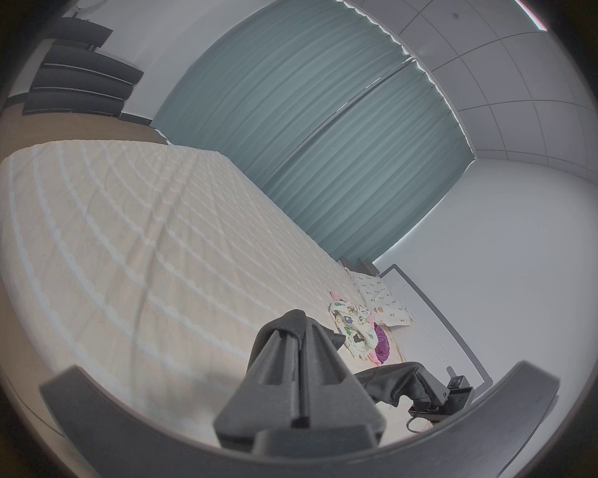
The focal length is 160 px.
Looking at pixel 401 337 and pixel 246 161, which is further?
pixel 246 161

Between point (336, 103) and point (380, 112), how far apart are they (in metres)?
0.486

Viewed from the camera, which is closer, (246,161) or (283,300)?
(283,300)

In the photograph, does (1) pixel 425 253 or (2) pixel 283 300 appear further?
(1) pixel 425 253

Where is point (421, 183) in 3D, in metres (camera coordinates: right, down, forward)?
(1.514, -0.680, 1.628)

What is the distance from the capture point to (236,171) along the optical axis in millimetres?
1153

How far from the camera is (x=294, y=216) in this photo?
179.5cm

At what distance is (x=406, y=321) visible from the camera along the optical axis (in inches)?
42.46

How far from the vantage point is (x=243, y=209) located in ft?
2.538

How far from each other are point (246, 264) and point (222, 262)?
9.0 centimetres

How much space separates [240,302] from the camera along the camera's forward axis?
1.192 ft

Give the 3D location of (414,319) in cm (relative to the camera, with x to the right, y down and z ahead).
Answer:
(96.3, 66.4, 108.1)

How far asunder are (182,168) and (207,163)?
304mm

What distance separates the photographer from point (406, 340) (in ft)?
3.282

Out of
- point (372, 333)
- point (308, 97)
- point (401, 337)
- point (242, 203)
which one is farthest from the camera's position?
point (308, 97)

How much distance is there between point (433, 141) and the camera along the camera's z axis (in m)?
1.417

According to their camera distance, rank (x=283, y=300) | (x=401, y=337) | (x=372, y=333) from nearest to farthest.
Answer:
(x=283, y=300), (x=372, y=333), (x=401, y=337)

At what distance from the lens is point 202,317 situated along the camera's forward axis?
0.261 meters

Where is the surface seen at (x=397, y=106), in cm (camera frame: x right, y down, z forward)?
(110.5, -148.2, 130.0)

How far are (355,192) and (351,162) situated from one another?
1.073ft

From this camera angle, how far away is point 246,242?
581 mm

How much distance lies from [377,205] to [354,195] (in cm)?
31.6

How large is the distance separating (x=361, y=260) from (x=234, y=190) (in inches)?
69.85
